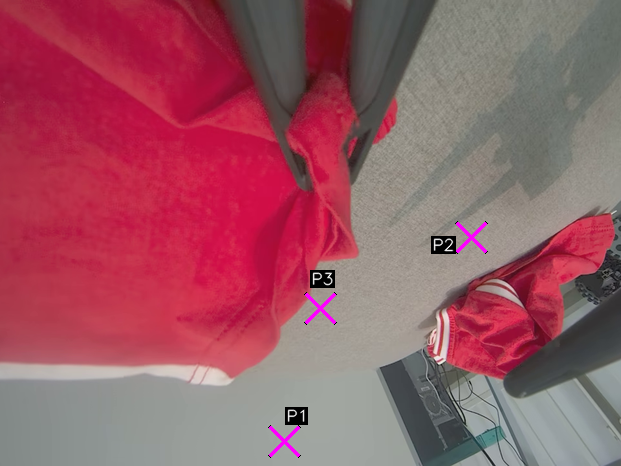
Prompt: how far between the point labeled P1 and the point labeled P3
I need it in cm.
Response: approx. 51.4 centimeters

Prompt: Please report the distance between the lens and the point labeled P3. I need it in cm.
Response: approx. 26.1 centimeters

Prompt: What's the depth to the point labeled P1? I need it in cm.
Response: approx. 64.3 centimeters

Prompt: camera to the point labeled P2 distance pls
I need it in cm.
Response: approx. 25.6 centimeters

